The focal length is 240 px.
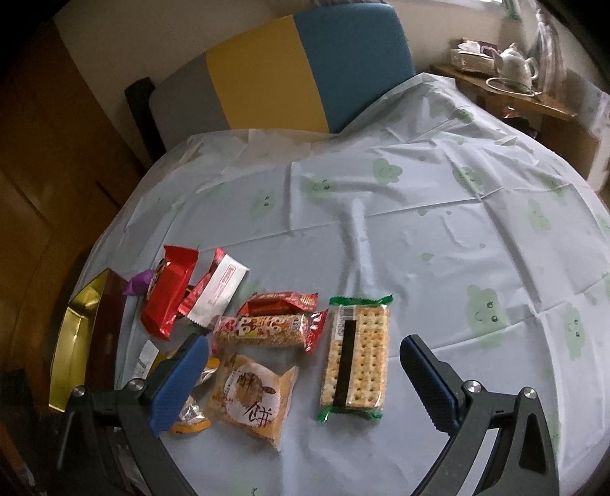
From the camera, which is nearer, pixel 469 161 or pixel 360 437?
pixel 360 437

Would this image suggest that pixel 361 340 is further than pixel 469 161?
No

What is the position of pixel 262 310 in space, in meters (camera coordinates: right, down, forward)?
(-0.038, 0.042, 0.220)

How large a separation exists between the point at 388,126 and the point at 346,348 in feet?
2.289

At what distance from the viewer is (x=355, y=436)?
0.147 m

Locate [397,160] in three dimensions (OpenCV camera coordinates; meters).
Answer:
(0.148, -0.165, 0.316)

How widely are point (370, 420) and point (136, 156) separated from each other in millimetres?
1778

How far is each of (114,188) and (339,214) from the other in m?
1.439

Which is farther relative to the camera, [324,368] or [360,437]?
[324,368]

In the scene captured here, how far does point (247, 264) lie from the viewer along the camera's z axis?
0.946 feet

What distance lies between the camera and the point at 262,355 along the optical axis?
21.3 cm

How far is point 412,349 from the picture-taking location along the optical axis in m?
0.092

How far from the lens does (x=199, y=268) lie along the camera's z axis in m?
0.310

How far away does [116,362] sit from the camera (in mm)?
260

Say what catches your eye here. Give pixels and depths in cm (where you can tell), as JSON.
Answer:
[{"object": "gold box", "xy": [74, 343]}, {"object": "cracker pack", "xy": [355, 359], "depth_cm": 17.1}]

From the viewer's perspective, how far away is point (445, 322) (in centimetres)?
17.8

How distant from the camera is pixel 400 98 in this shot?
0.593m

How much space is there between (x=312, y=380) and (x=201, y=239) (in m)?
0.271
